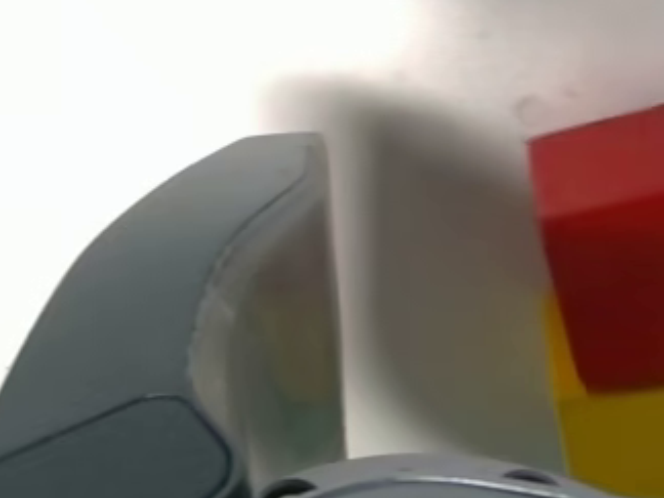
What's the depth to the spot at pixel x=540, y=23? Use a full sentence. As far as I can tell, the spot at pixel x=540, y=23 is 0.165 m from the camera.
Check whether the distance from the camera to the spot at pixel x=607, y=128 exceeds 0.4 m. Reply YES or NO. NO
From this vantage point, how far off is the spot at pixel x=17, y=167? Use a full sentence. The distance between the lens and the spot at pixel x=17, y=167 is 0.203 m.
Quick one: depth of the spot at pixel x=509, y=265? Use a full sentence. The camera is separated from the spot at pixel x=509, y=265 by 0.195 m.
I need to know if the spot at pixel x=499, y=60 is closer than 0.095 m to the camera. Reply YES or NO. NO
